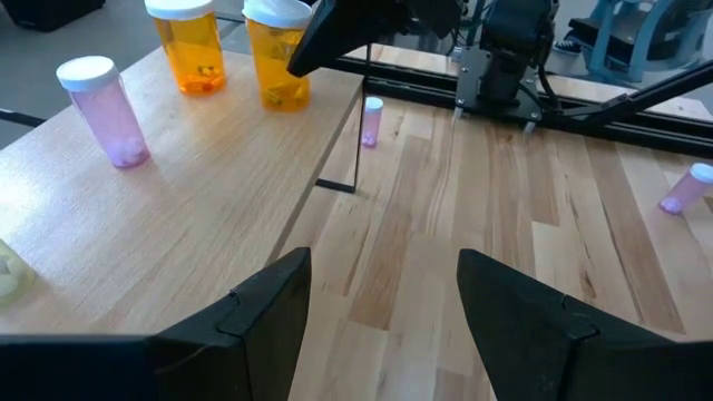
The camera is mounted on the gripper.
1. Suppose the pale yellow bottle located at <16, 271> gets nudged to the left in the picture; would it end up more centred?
no
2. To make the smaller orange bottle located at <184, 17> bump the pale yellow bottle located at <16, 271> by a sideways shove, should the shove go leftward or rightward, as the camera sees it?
leftward
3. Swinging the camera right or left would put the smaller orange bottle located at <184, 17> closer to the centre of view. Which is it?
left
